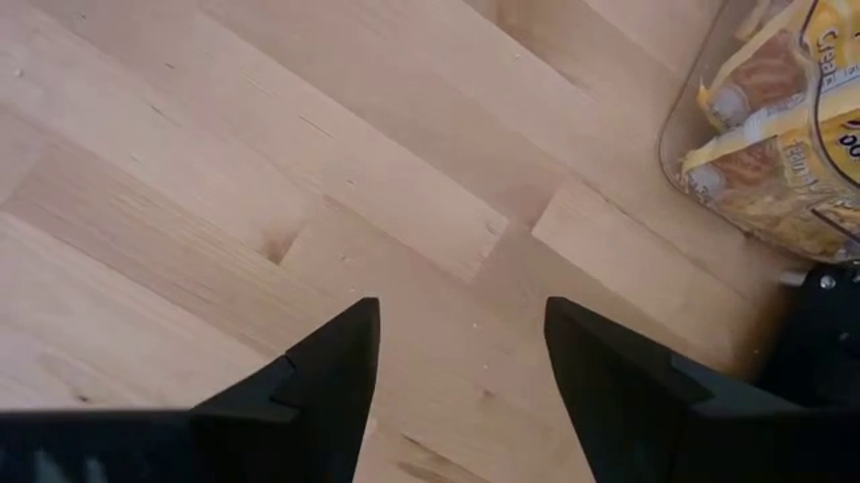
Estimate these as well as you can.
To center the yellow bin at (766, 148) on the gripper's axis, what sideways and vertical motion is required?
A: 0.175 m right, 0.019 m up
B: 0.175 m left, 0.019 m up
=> A: 0.175 m right, 0.019 m up
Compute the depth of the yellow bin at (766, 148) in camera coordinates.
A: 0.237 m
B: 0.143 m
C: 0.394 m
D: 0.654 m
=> A: 0.237 m
